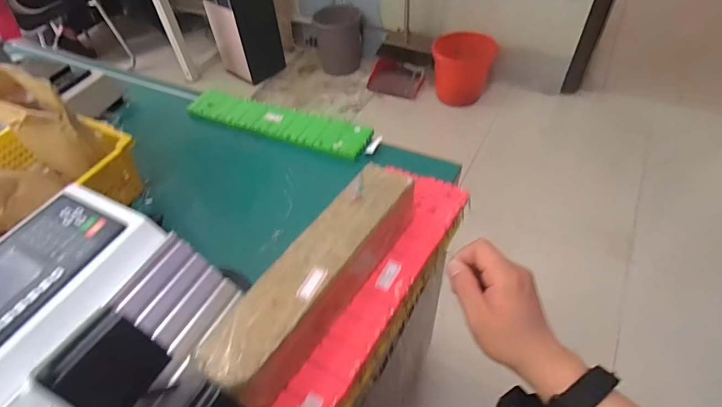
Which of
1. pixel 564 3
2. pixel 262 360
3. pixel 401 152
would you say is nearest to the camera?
pixel 262 360

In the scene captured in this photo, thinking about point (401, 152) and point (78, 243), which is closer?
point (78, 243)

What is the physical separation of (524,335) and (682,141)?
5.327 feet

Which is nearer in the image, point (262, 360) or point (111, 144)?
point (262, 360)

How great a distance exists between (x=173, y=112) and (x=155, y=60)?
1852 mm

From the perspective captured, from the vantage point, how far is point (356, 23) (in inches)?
81.77

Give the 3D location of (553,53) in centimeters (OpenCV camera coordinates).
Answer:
(79.6, -62.3, 178.1)

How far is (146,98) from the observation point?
780mm

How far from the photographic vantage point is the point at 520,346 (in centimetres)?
37.7

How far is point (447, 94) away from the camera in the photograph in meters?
1.899

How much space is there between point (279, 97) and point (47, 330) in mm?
1867

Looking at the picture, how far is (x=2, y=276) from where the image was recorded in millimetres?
351

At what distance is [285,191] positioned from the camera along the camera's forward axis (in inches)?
23.42

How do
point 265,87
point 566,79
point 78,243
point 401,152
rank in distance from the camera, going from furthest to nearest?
point 265,87, point 566,79, point 401,152, point 78,243

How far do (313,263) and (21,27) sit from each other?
2337mm

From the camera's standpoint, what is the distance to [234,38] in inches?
77.67

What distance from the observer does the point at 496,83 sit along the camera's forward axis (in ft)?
6.432

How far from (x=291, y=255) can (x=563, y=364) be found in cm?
26.7

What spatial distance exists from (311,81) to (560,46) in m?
1.165

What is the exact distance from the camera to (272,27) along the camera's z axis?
2049mm

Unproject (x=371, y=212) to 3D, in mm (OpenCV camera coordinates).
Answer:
(10, 10, 416)

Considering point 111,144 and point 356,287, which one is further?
point 111,144

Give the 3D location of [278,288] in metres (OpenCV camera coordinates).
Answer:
(-0.078, 0.079, 0.368)
